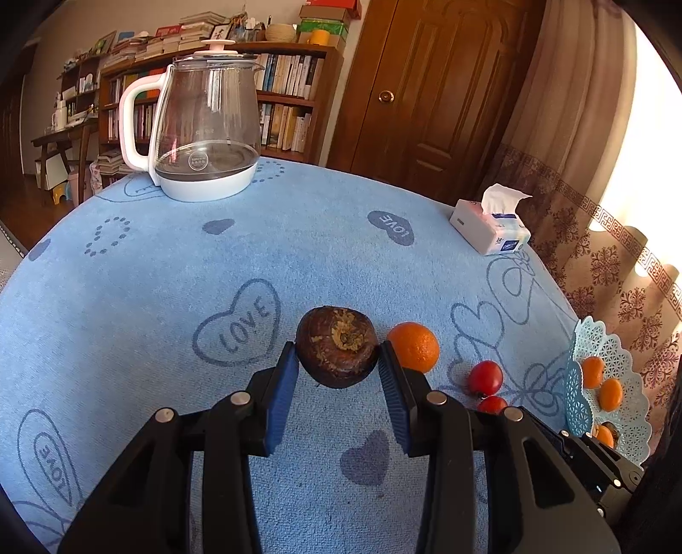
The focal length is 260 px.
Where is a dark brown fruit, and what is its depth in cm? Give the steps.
Location: (337, 345)
Edge pixels: (295, 345), (377, 348)
Apparent span = √((377 - 295)² + (348 - 345)²) = 82 px
True span ≈ 3.8 cm
Depth = focal length · true span / apparent span = 260 · 3.8 / 82 = 12.0 cm
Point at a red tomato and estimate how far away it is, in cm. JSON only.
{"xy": [486, 377], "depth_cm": 16.8}
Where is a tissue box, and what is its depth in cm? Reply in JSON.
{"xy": [498, 233], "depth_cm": 32.1}
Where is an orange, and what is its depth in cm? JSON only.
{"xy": [415, 345], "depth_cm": 16.3}
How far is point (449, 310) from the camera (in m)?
0.239
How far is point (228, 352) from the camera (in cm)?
16.1
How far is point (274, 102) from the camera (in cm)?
96.2
